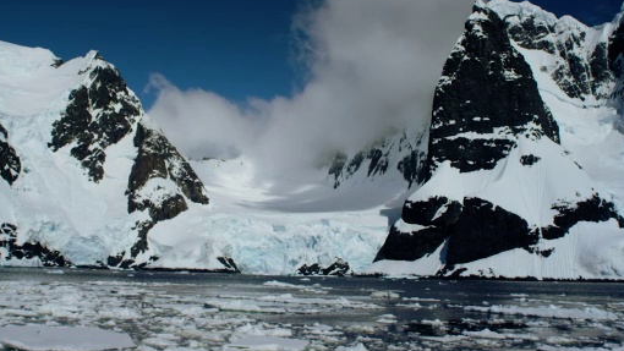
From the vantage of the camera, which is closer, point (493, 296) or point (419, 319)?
point (419, 319)

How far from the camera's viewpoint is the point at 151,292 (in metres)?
59.5

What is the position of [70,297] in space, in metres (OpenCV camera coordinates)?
(-16.17, 8.19, 42.94)

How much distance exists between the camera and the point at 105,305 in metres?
41.2

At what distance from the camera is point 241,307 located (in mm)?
41831

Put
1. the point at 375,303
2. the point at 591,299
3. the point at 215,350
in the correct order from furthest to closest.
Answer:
the point at 591,299 → the point at 375,303 → the point at 215,350

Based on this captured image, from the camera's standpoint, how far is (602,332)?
32.8 m

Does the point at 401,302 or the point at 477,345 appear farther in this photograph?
the point at 401,302

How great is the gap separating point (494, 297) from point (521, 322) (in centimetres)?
3255

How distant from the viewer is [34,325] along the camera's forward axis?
27.2m

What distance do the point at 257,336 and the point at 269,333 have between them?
142 cm

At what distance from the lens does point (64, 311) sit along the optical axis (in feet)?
112

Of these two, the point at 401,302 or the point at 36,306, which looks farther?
the point at 401,302

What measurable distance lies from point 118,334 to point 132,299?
80.6 ft

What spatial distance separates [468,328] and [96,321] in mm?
18591

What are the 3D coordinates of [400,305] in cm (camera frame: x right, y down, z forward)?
(698, 1024, 5185)

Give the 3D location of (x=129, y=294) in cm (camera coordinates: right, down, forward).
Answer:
(-1591, 1032, 5601)

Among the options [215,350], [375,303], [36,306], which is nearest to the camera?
[215,350]

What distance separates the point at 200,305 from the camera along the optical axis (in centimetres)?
4371

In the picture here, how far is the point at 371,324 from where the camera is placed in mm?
34108

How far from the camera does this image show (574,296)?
244ft

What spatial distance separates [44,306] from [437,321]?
72.1 feet

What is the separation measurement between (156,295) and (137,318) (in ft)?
74.1
